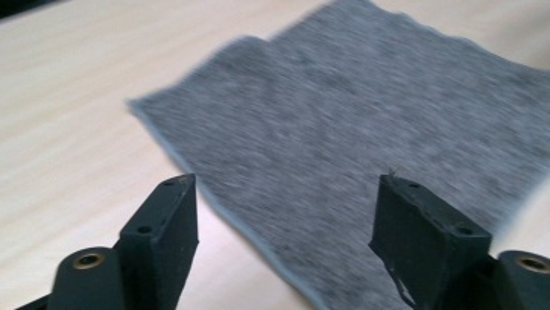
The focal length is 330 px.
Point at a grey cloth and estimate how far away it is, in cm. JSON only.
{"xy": [362, 137], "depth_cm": 25.6}
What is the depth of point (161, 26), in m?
0.359
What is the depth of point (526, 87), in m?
0.283
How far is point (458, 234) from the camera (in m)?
0.069
